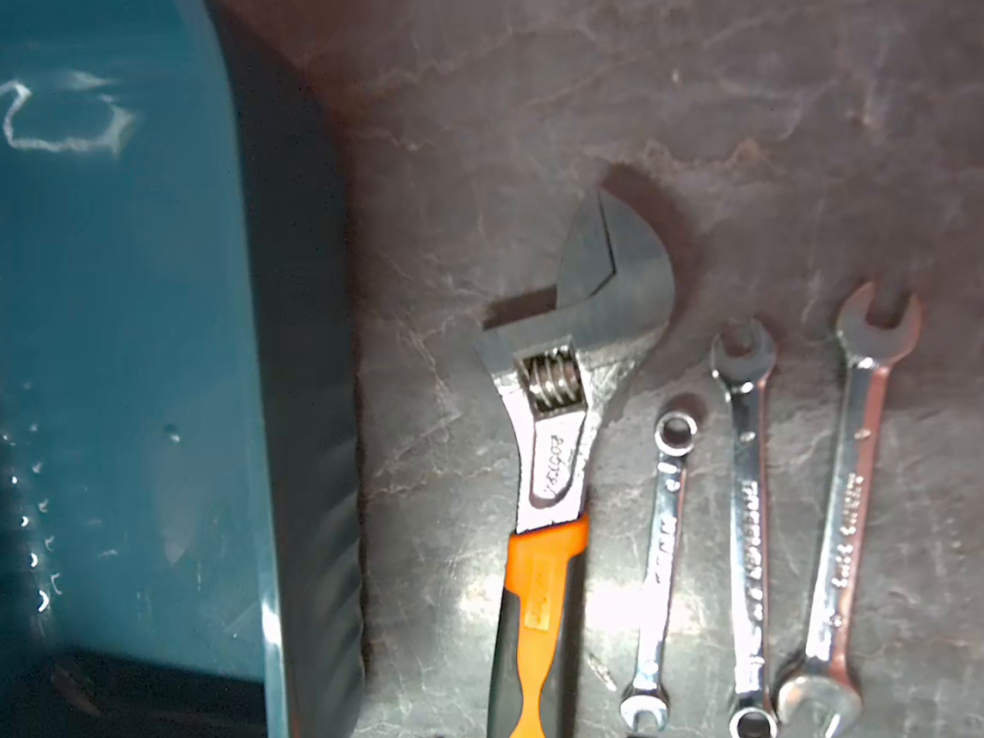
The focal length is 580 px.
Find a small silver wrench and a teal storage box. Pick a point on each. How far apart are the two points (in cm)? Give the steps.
Small silver wrench: pixel (814, 680), depth ≈ 17.1 cm
Teal storage box: pixel (33, 333), depth ≈ 20.3 cm
Difference across the image ≈ 27.7 cm
Depth difference = 20.3 - 17.1 = 3.2 cm
Straight-line distance = √(difference across the image² + depth difference²) = √(27.7² + 3.2²) = 27.9 cm
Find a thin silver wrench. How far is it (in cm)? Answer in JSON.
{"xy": [739, 365], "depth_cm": 15.9}
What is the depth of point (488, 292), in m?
0.170
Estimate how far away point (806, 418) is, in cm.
15.9
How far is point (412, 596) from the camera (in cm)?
19.7
